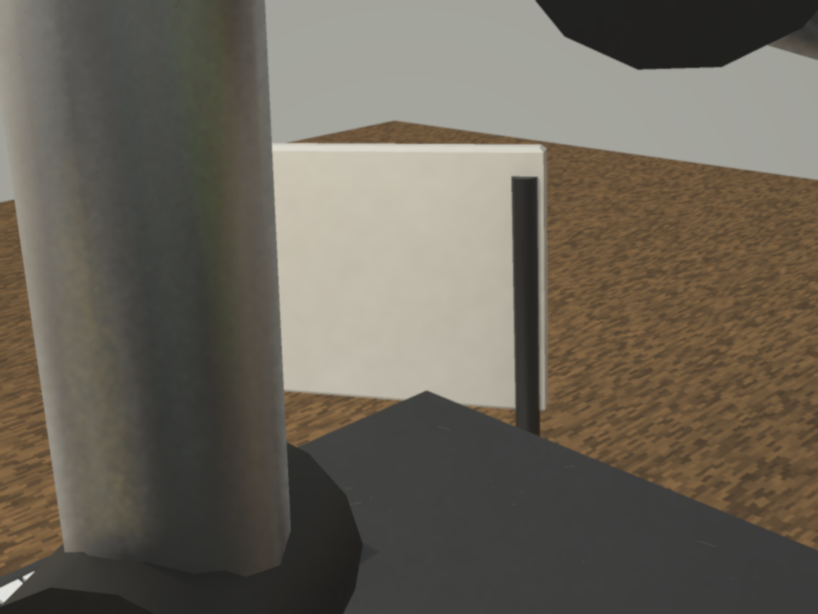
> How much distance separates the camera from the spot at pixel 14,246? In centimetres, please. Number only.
397.4
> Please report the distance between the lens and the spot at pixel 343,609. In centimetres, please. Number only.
34.8
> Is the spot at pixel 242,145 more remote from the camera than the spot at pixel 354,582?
No.
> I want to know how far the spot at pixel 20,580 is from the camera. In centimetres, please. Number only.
60.1
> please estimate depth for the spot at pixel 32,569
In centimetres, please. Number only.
61.2
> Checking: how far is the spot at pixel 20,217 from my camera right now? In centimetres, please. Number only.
25.6
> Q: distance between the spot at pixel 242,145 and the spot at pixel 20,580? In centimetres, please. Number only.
44.4
